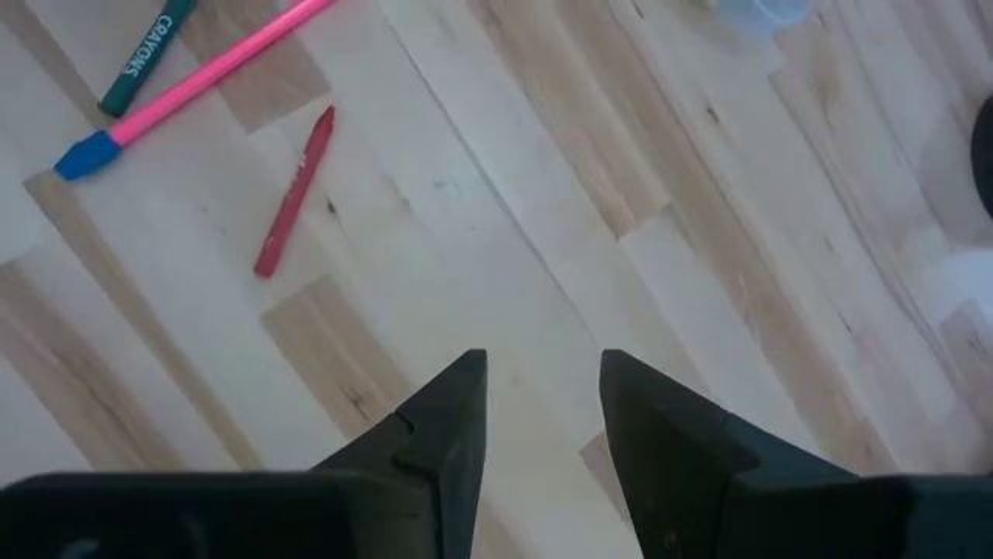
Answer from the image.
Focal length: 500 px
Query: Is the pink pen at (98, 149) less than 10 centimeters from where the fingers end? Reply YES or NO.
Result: NO
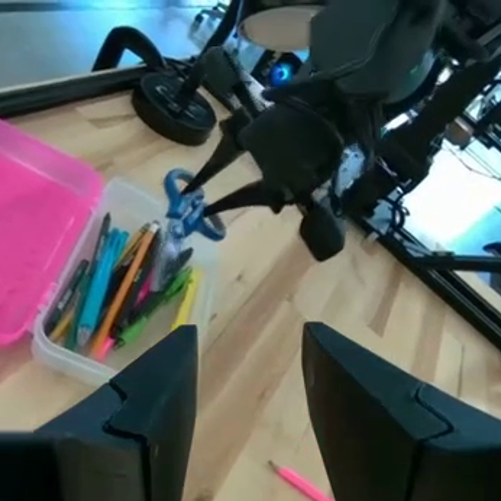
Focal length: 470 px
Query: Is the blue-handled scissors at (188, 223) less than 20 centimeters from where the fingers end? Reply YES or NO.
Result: NO
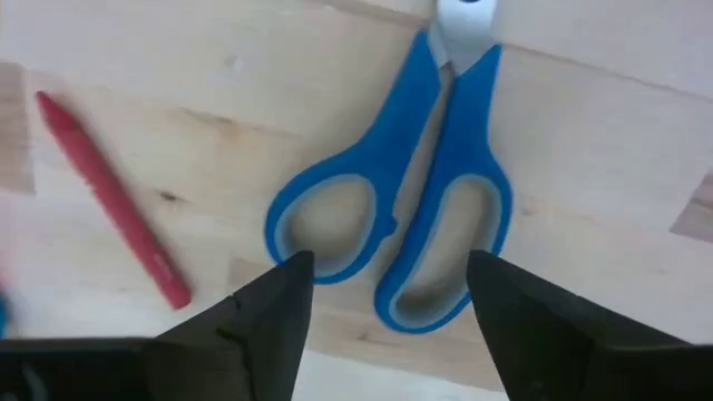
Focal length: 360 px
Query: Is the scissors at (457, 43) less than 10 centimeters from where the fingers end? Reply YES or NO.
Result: YES
